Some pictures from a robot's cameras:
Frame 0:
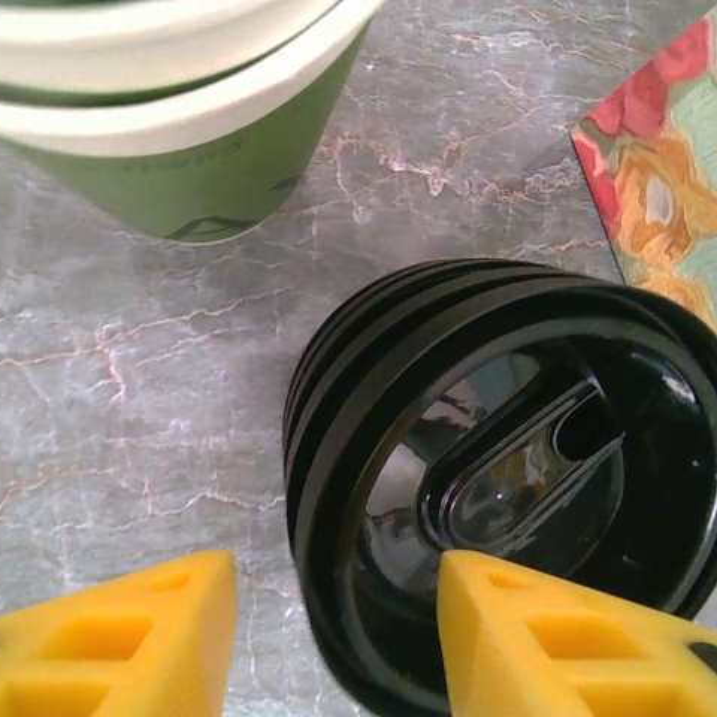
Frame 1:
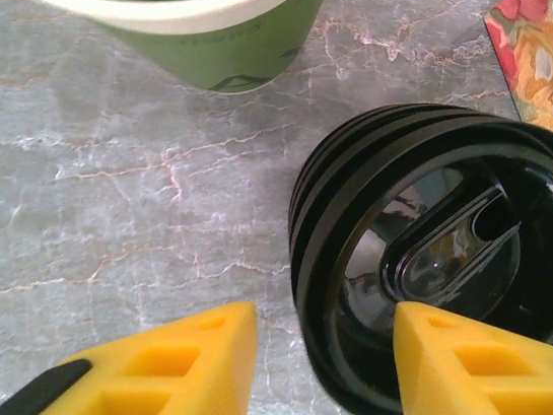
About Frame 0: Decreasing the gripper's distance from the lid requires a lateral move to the right.
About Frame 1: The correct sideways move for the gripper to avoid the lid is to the left.
